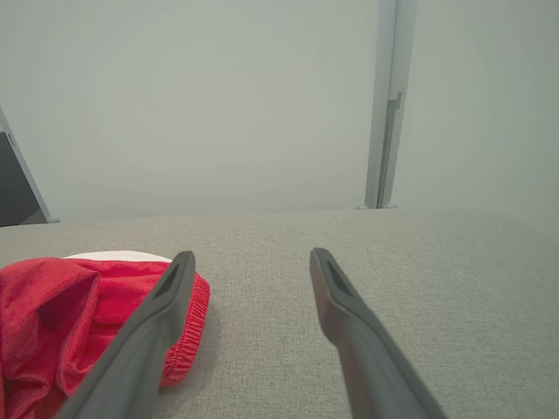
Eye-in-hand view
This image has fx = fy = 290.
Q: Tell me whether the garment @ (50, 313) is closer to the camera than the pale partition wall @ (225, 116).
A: yes
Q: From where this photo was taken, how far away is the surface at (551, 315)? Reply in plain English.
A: It's 25.9 cm away.
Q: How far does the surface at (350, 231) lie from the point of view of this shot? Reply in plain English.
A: 40.1 cm from the camera.
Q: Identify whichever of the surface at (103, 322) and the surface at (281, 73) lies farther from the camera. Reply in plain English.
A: The more distant is the surface at (281, 73).
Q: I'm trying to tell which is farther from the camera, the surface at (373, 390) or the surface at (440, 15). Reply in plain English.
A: The surface at (440, 15) is more distant.
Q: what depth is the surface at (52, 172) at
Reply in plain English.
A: It's roughly 77.8 cm from the lens.
